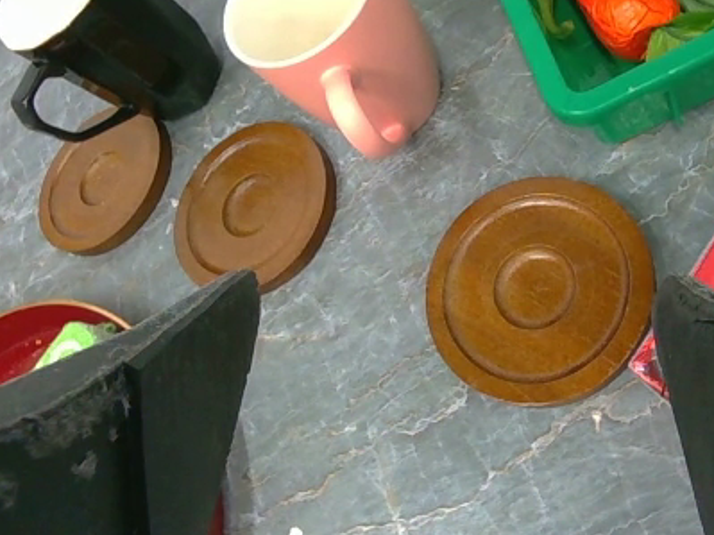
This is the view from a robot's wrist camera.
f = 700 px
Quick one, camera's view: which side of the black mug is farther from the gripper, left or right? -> left
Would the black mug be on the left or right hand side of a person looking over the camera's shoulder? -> left
